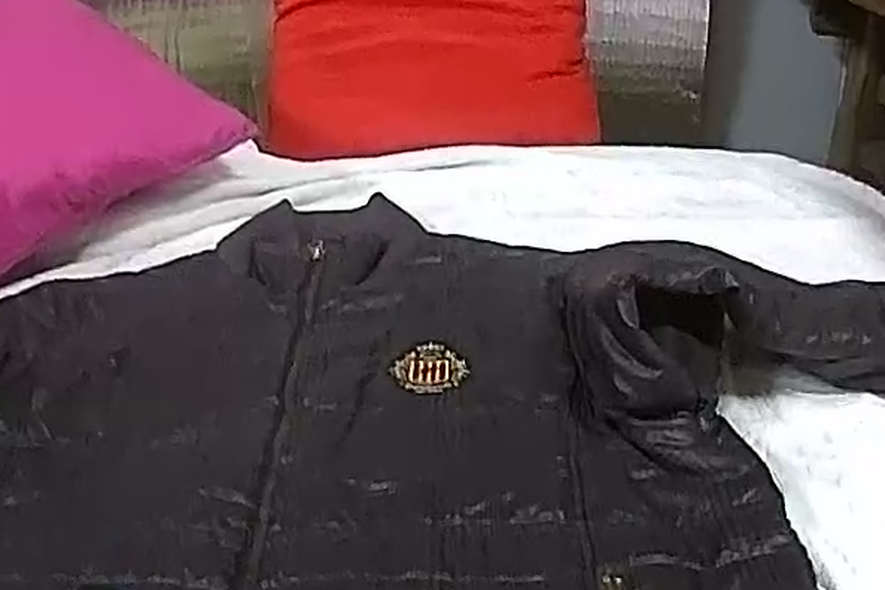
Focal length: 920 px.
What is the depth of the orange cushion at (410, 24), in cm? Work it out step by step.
Real span ≈ 40.0 cm
Edge pixels: (271, 33), (585, 15)
Span in pixels = √((585 − 271)² + (33 − 15)²) = 315 px
Distance from the camera = focal length × real span ÷ span in pixels = 920 × 40.0 ÷ 315 = 116.8 cm
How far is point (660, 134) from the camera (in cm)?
133.4
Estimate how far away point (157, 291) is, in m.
0.645
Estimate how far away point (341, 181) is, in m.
0.894
